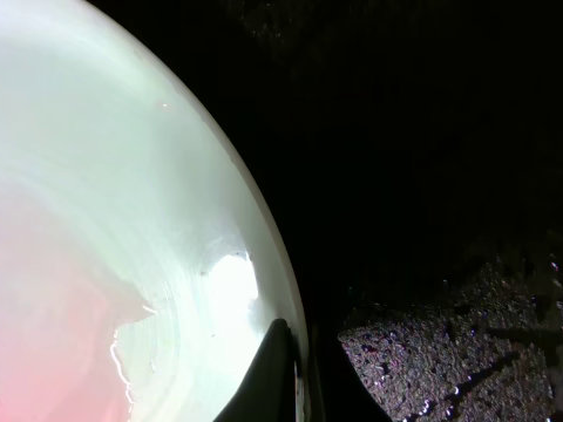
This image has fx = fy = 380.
Q1. What's the camera's distance to the mint plate near column 94, row 235, in cm? Not visible? Then just say absent.
A1. 11.2 cm

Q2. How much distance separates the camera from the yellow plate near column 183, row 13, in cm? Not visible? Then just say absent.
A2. absent

